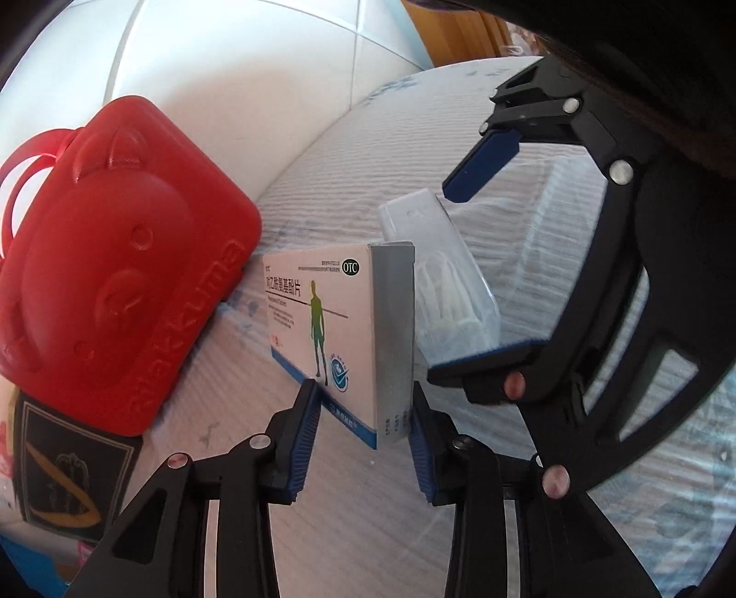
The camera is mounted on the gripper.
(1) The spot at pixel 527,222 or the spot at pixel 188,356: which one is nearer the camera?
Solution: the spot at pixel 527,222
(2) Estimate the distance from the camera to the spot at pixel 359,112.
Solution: ~15.6 inches
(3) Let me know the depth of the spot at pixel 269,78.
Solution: ~12.2 inches
